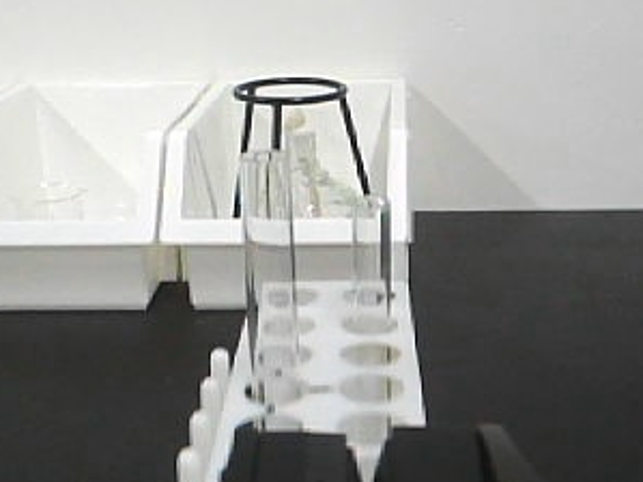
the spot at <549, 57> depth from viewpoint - 33.4 in
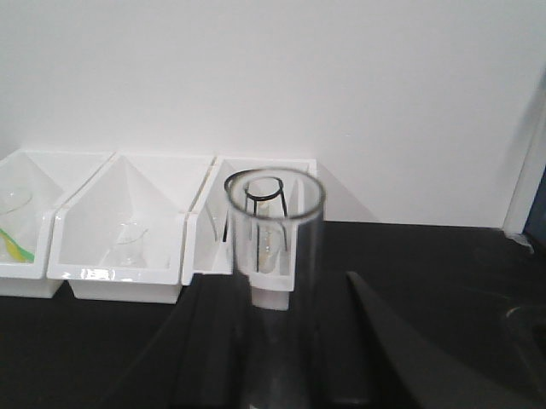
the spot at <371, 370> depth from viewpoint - 3.1 in
